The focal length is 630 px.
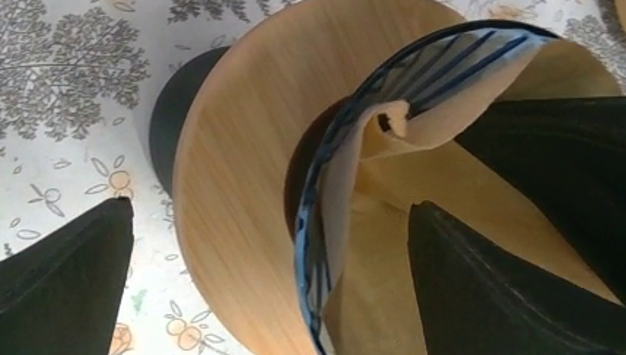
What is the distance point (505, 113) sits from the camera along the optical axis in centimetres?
15.5

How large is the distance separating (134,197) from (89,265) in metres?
0.194

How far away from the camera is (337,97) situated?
17.9cm

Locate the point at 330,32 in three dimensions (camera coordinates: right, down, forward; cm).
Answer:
(0.5, -4.1, 17.5)

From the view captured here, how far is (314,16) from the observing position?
0.566 feet

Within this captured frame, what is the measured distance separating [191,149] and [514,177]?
8.4 cm

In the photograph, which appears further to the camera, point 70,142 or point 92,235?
point 70,142

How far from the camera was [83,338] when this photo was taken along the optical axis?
0.375ft

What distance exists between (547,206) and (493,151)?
0.019 m

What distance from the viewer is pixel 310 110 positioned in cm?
17.7

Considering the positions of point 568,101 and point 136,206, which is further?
point 136,206

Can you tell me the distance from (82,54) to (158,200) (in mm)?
79

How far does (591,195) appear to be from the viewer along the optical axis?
0.147m

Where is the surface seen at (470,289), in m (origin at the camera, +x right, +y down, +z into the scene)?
(0.025, 0.018, 0.105)

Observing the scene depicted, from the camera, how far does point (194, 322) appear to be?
32.8 cm

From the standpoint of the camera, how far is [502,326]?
0.299 feet

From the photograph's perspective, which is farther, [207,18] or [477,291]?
[207,18]
